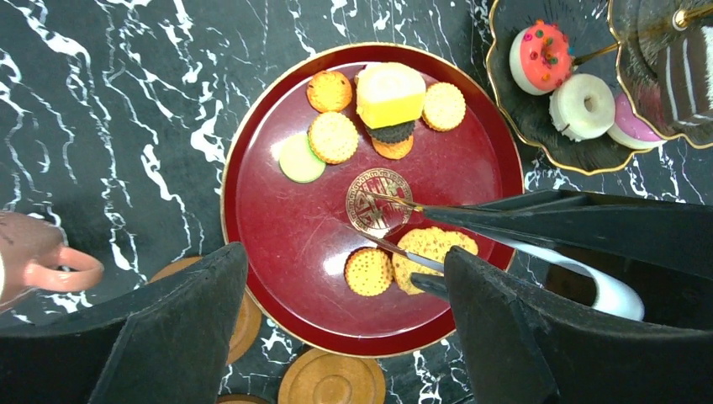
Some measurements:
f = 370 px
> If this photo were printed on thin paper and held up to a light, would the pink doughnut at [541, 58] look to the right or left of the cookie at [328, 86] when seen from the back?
left
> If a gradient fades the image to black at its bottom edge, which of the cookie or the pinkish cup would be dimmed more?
the pinkish cup
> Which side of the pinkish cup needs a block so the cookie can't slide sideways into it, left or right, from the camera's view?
right
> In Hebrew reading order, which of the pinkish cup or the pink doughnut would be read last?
the pinkish cup
